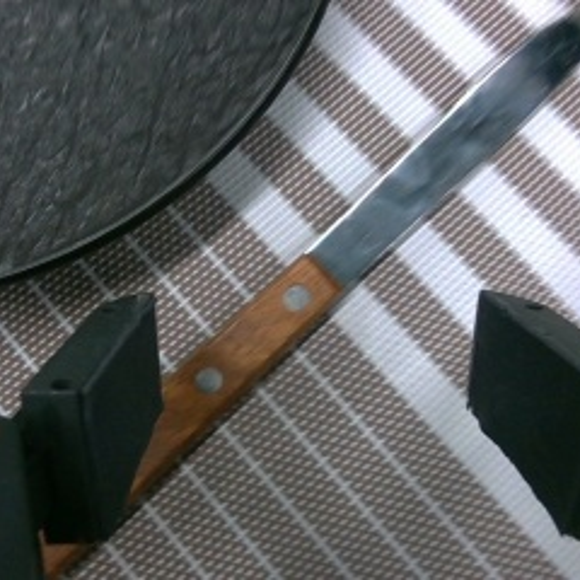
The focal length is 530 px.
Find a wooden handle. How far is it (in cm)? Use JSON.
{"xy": [206, 387], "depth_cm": 12.7}
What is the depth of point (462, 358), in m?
0.136
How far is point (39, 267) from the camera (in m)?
0.116
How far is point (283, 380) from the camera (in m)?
0.135
